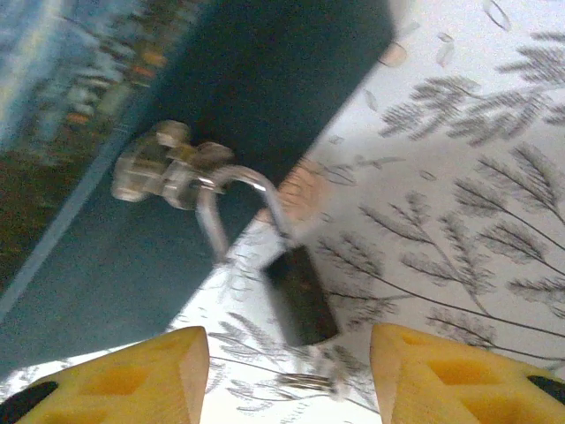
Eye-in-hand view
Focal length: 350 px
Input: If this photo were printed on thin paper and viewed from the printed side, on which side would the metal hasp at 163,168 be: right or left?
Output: Left
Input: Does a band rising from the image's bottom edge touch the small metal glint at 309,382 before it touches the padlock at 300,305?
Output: Yes
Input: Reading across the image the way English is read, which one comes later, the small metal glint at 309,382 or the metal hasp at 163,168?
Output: The small metal glint
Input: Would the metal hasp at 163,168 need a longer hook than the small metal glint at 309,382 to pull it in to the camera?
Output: No
